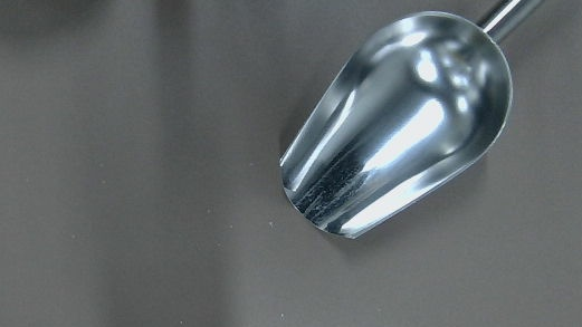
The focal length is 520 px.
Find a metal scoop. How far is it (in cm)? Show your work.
Position in the image: (394, 119)
Endpoints: (382, 28), (491, 144)
Apparent size = √((491 - 382)² + (144 - 28)²) = 159 px
Real size ≈ 9.4 cm
Depth = focal length · real size / apparent size = 520 · 9.4 / 159 = 30.7 cm
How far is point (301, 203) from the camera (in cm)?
34.3
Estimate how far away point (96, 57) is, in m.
0.364
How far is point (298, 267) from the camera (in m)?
0.353
